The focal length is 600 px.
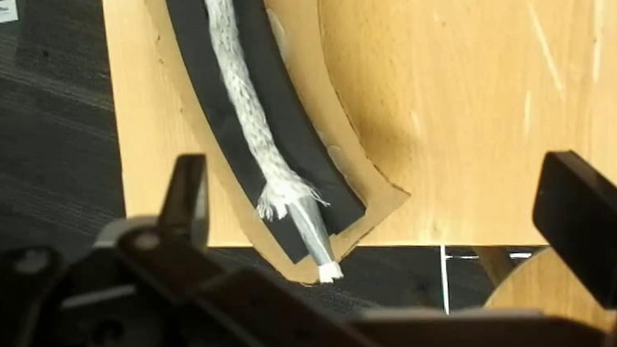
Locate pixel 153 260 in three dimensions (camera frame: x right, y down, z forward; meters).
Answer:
(-0.028, 0.016, 0.106)

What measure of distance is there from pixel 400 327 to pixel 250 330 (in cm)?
2.4

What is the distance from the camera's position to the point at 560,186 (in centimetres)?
15.3

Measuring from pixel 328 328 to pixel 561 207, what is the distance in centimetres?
9.2

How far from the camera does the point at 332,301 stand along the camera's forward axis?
1420mm

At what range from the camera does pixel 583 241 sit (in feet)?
0.469

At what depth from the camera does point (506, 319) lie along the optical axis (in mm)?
99

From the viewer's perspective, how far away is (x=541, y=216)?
0.536 ft

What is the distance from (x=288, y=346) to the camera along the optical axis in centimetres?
8.1

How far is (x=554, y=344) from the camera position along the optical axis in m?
0.092

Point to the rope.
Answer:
[236,72]

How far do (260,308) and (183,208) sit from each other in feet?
0.146

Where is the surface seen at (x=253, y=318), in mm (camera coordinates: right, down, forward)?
(-8, 21, 85)

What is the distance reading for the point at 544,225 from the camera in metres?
0.160

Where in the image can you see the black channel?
(281, 110)
